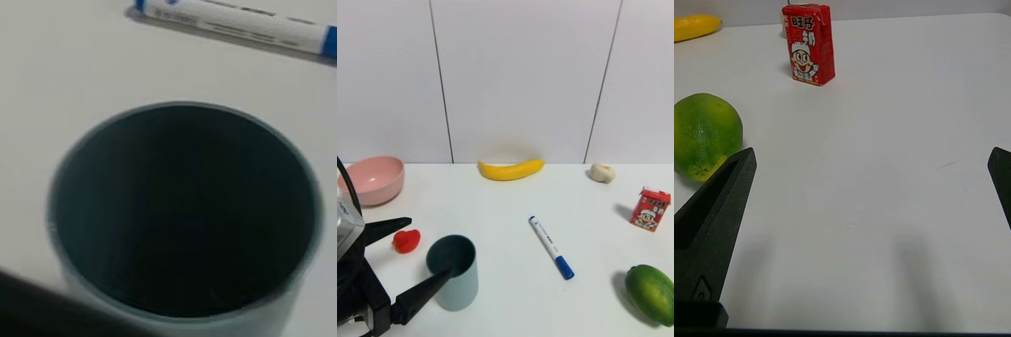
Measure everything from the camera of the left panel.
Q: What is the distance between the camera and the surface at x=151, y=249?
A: 23.0 centimetres
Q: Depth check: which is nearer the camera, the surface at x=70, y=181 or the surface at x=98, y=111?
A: The surface at x=70, y=181
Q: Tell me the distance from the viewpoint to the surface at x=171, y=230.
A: 22.5 centimetres
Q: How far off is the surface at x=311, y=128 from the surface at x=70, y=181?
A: 17.3 centimetres
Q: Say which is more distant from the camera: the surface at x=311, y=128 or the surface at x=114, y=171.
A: The surface at x=311, y=128
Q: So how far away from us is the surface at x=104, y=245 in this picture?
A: 20.9 centimetres
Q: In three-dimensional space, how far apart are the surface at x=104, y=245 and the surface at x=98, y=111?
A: 13.2 centimetres
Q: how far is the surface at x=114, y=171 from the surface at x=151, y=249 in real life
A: 4.6 centimetres
